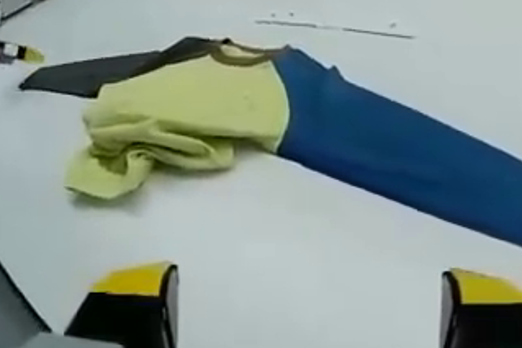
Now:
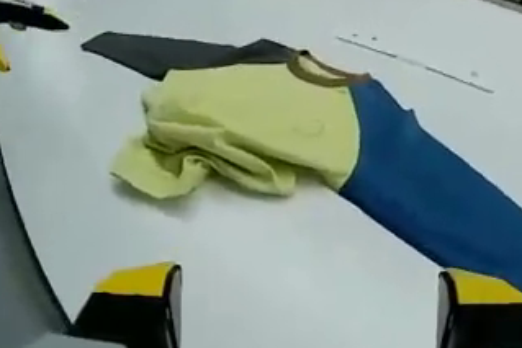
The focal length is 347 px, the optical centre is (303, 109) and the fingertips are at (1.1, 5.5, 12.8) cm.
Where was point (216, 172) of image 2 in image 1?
[159, 162]
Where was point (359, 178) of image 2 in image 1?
[294, 137]
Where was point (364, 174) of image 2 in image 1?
[298, 132]
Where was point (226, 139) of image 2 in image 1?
[161, 127]
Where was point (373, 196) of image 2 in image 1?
[312, 151]
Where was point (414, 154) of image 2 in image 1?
[344, 105]
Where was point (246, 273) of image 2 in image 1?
[204, 247]
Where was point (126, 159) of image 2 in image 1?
[77, 171]
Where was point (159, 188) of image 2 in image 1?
[110, 189]
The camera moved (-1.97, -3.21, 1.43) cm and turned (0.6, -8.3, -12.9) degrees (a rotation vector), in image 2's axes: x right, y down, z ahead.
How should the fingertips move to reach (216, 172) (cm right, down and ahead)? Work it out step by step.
In image 1: (159, 162)
Lens distortion: large, but it has little effect on this depth
Without the rotation = (159, 162) rotated by (-0.6, 8.3, 12.9) degrees = (206, 137)
Disparity in y = 137 - 172 = -35 px
Pixels from centre = 137 - 109 = 28 px
Depth = (focal length * move down - pixels from centre * move ahead) / disparity = (347 * (-3.21) - 28 * 1.43) / (-35) = (-1113.87 - 40.04) / (-35) = -1153.91 / (-35) = 33.0 cm
Right of the camera ~ -8.5 cm
Down from the camera ~ 6.2 cm
From the fingertips = (right, down, depth) - fingertips = (-8.5, 6.2, 33.0) - (1.1, 5.5, 12.8) = (-9.6, 0.7, 20.2) cm
Is that point where the fingertips would close? no
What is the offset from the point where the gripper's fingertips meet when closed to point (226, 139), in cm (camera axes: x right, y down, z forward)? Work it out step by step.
In image 1: (161, 127)
Lens distortion: small
Without the rotation = (161, 127) rotated by (-0.6, 8.3, 12.9) degrees = (216, 104)
Disparity in y = 104 - 139 = -35 px
Pixels from centre = 104 - 109 = -5 px
Depth = (focal length * move down - pixels from centre * move ahead) / disparity = (347 * (-3.21) - (-5) * 1.43) / (-35) = (-1113.87 - (-7.15)) / (-35) = -1106.72 / (-35) = 31.6 cm
Right of the camera ~ -7.1 cm
Down from the camera ~ 2.8 cm
From the fingertips = (right, down, depth) - fingertips = (-7.1, 2.8, 31.6) - (1.1, 5.5, 12.8) = (-8.2, -2.7, 18.8) cm
Is that point where the fingertips would close? no
